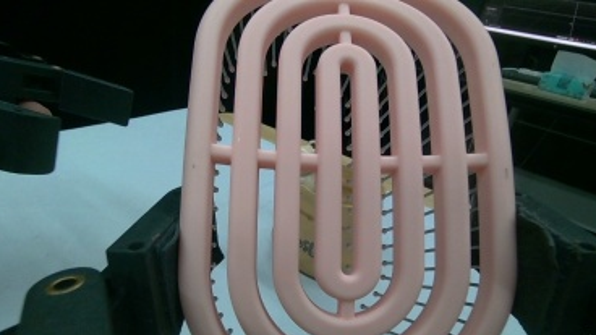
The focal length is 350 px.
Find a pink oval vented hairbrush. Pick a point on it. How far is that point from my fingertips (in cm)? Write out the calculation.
Where the fingertips would meet: pixel (341, 214), depth ≈ 11.2 cm
Pink oval vented hairbrush: pixel (391, 321), depth ≈ 7.3 cm
Ahead = object depth - fingertip depth = 7.3 - 11.2 = -3.9 cm
Right of the fingertips ≈ 0.7 cm
Down from the fingertips ≈ 2.0 cm
Total distance = sqrt(ahead^2 + right^2 + down^2) = sqrt((-3.9)^2 + 0.7^2 + 2.0^2) = 4.4 cm
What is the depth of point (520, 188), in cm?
152.6
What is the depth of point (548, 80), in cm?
109.7
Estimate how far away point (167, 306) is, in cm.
6.6
